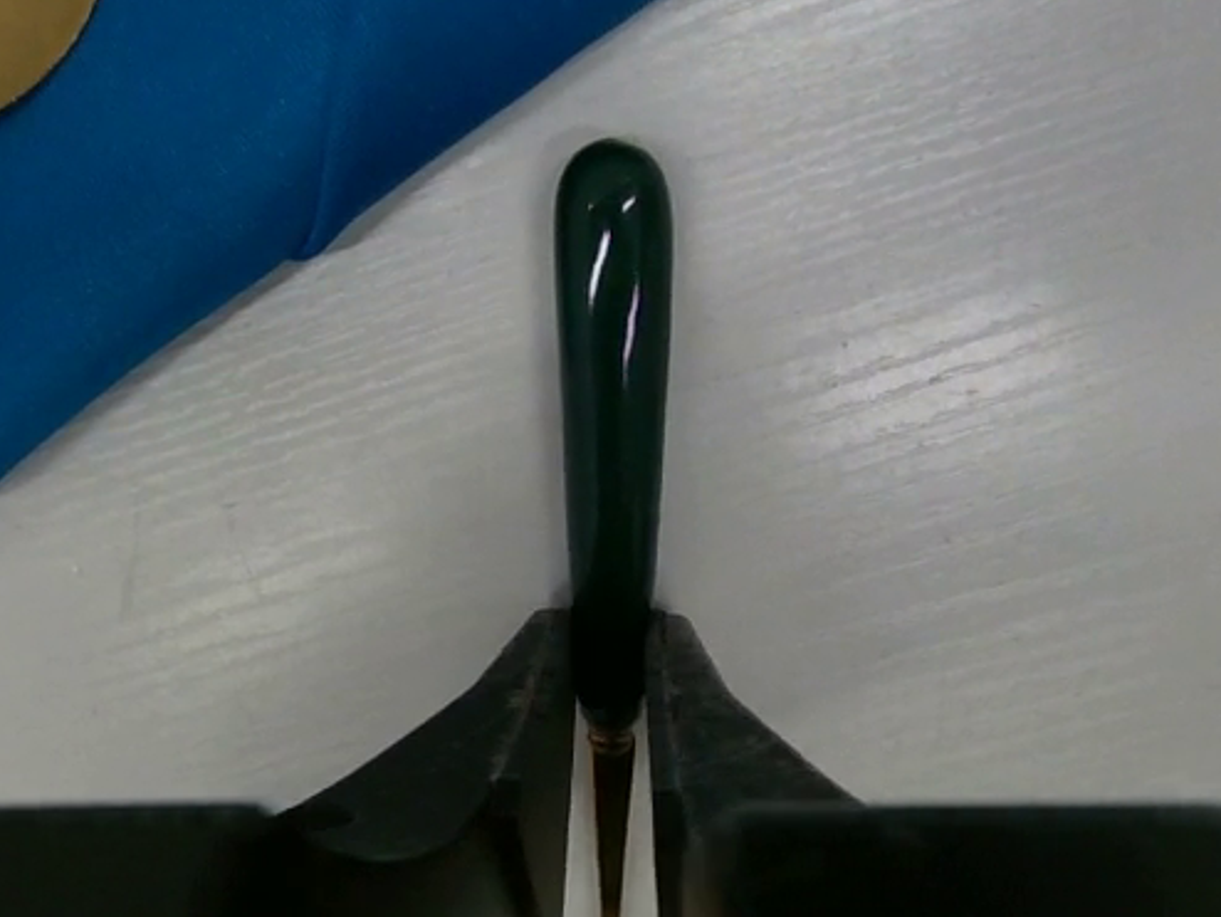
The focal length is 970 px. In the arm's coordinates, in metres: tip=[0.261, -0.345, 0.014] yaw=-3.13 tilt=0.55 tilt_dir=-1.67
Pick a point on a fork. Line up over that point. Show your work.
Fork: at (611, 364)
Where the gripper would land: (611, 630)
Error right in the picture ≈ 0.000 m
Error up in the picture ≈ 0.043 m
Picture right, in the arm's axes = (cos(yaw), sin(yaw)) = (cos(-3.13), sin(-3.13)) = (-1.000, -0.012)
Picture up, in the arm's axes = (-sin(yaw), cos(yaw)) = (0.012, -1.000)
Move = error right × picture right + error up × picture up = 0.000 × (-1.000, -0.012) + 0.043 × (0.012, -1.000) = (0.001, -0.043) m
Goal = tip + move = (0.261, -0.345) + (0.001, -0.043) = (0.262, -0.388) m
Length of the move = √(0.001² + (-0.043)²) = 0.043 m
Already lined up (within 0.02 m)? 0.043 ≥ 0.02, so no
